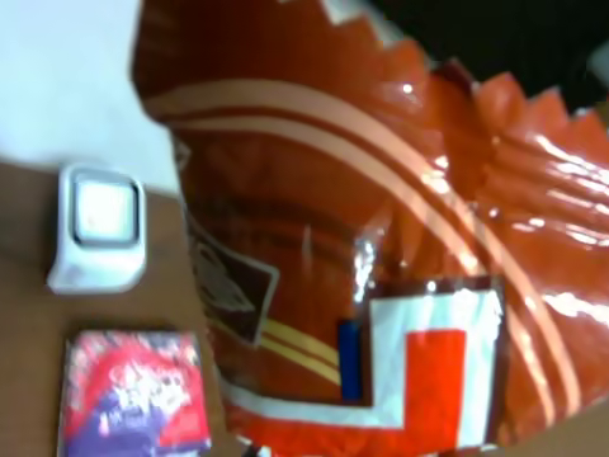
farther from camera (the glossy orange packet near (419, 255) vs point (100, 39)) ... point (100, 39)
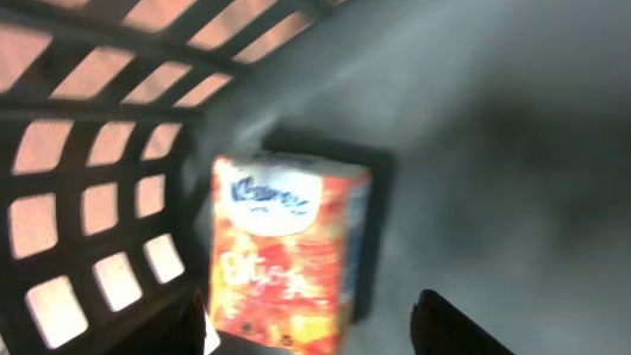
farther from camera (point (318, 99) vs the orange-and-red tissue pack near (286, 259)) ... point (318, 99)
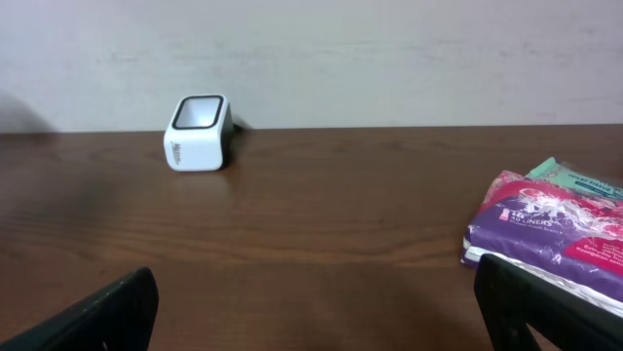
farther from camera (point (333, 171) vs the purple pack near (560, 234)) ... point (333, 171)
